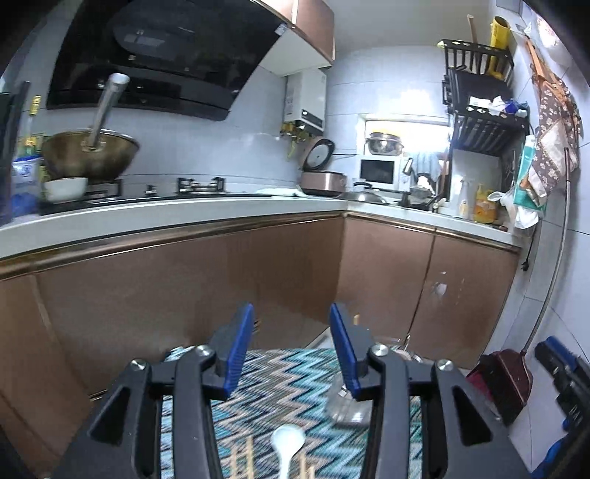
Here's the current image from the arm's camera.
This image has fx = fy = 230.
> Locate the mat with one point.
280,391
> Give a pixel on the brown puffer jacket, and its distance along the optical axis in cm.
not in this picture
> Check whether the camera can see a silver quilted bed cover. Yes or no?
no
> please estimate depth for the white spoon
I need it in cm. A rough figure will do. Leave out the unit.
26
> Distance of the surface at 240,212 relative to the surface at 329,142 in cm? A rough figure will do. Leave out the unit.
122
